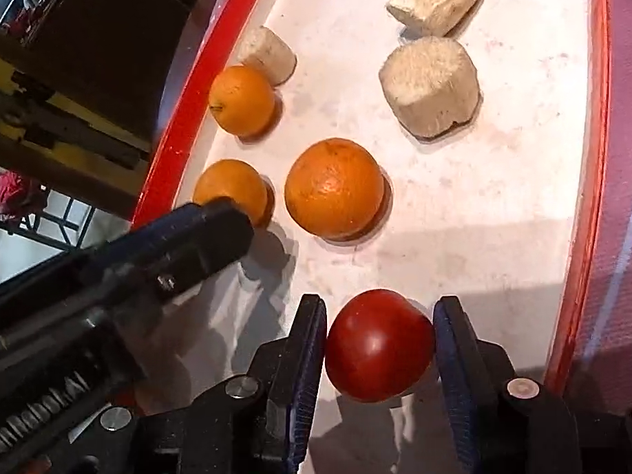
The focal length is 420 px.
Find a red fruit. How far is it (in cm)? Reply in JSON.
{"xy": [378, 339], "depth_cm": 10.8}
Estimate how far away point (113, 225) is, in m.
1.723
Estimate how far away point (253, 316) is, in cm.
17.2
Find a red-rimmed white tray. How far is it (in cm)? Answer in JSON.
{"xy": [493, 217], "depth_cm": 13.8}
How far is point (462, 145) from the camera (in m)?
0.153
